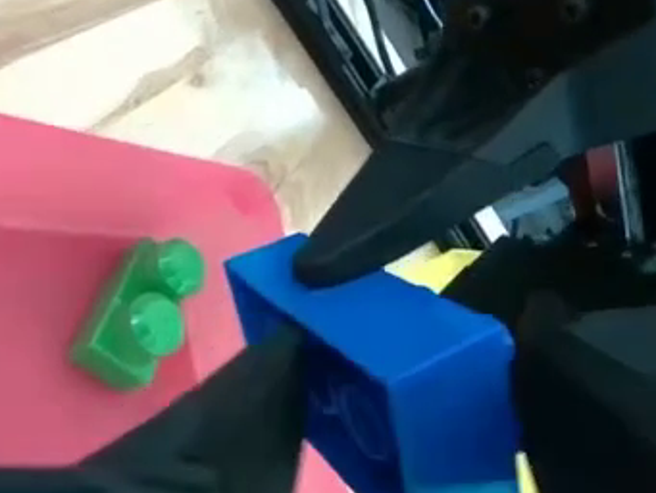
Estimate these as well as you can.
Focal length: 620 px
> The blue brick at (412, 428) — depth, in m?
0.086
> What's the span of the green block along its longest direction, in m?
0.069
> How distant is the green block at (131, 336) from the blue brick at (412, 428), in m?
0.202
